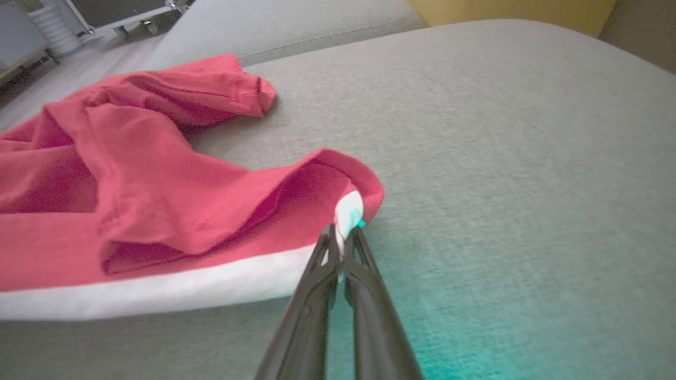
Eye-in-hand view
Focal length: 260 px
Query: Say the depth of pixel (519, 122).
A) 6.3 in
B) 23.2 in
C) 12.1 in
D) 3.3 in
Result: A
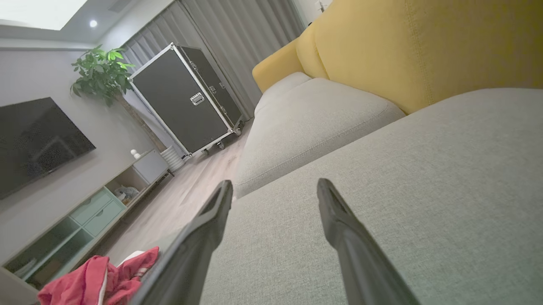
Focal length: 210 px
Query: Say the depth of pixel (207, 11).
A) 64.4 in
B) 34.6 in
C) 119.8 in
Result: C
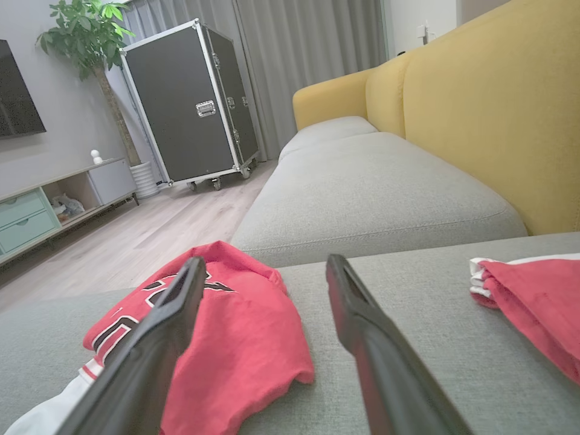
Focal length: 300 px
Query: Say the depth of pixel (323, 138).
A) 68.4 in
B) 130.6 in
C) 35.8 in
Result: A
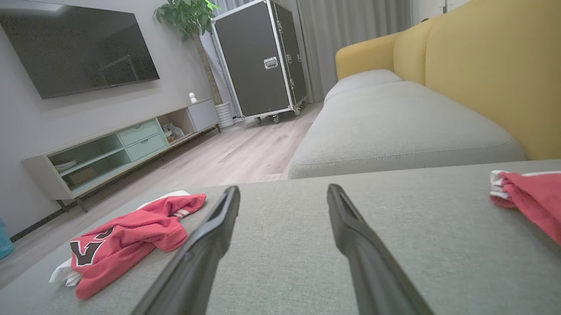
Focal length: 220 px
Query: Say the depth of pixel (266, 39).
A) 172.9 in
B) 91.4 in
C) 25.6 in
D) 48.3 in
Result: B
